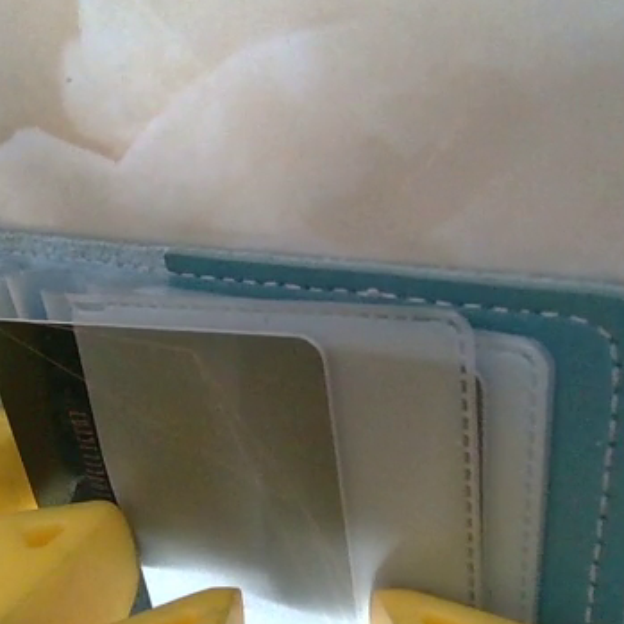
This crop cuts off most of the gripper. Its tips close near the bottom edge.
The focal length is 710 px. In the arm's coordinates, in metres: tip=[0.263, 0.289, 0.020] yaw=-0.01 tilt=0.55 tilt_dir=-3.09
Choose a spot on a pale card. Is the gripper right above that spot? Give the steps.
Pale card: pixel (220, 455)
Where the gripper would land: (325, 603)
Gap right in the picture: about -0.014 m
Gap up in the picture: about 0.021 m
Picture right, in the arm's axes = (cos(yaw), sin(yaw)) = (cos(-0.01), sin(-0.01)) = (1.000, -0.010)
Picture up, in the arm's axes = (-sin(yaw), cos(yaw)) = (0.010, 1.000)
Move = gap right * picture right + gap up * picture up = -0.014 * (1.000, -0.010) + 0.021 * (0.010, 1.000) = (-0.014, 0.021) m
Target = tip + move = (0.263, 0.289) + (-0.014, 0.021) = (0.249, 0.310) m
Length of the move = sqrt((-0.014)^2 + 0.021^2) = 0.025 m
Lined up (within 0.02 m)? 0.025 >= 0.02, so no
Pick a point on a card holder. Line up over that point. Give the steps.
Card holder: pixel (598, 455)
Where the gripper would land: (325, 603)
Gap right in the picture: about 0.029 m
Gap up in the picture: about 0.031 m
Picture right, in the arm's axes = (cos(yaw), sin(yaw)) = (cos(-0.01), sin(-0.01)) = (1.000, -0.010)
Picture up, in the arm's axes = (-sin(yaw), cos(yaw)) = (0.010, 1.000)
Move = gap right * picture right + gap up * picture up = 0.029 * (1.000, -0.010) + 0.031 * (0.010, 1.000) = (0.029, 0.031) m
Target = tip + move = (0.263, 0.289) + (0.029, 0.031) = (0.292, 0.320) m
Length of the move = sqrt(0.029^2 + 0.031^2) = 0.042 m
Lined up already (within 0.02 m)? 0.042 >= 0.02, so no
